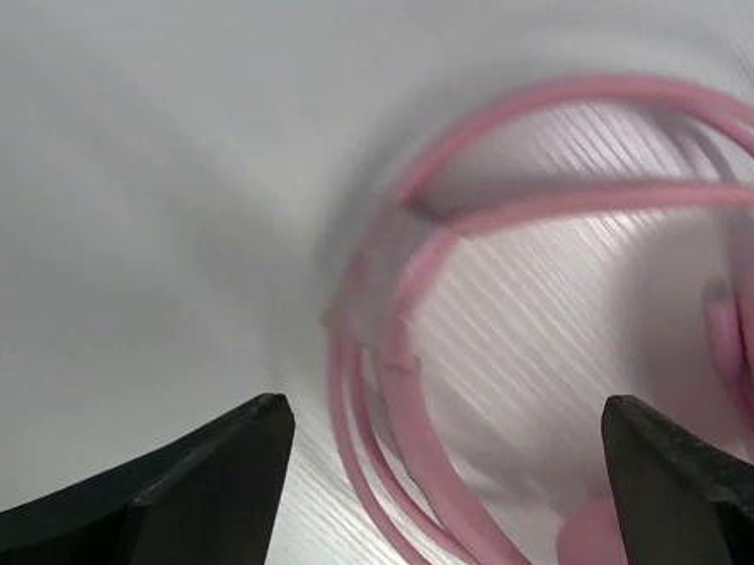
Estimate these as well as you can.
Depth-wise, along the approach, the pink headband at (x=421, y=225) lies in front of the fingers by 3 inches.
Measured left/right from the fingertips, the ear cup at (x=591, y=555) sits 2 inches right.
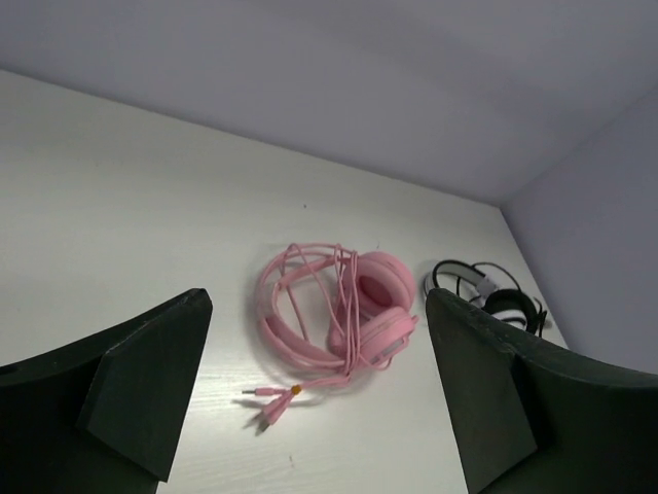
Depth-wise, along the approach, the ear cup at (x=385, y=282) lies in front of the fingers by 9 inches.
Measured left/right from the fingertips, the ear cup at (x=385, y=282) sits 3 inches right.
